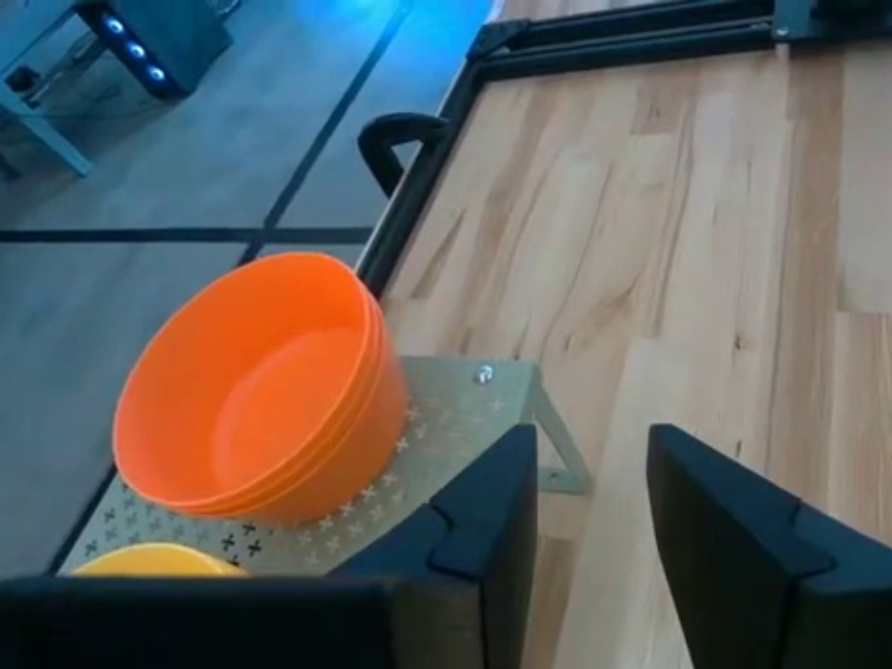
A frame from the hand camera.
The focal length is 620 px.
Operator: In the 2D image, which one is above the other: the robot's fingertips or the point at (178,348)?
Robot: the point at (178,348)
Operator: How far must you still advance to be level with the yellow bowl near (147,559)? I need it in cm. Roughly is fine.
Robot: ~7 cm
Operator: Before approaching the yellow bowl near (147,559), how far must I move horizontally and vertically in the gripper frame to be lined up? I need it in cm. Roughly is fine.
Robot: left by 14 cm and down by 8 cm
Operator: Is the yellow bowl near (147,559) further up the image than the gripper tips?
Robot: no
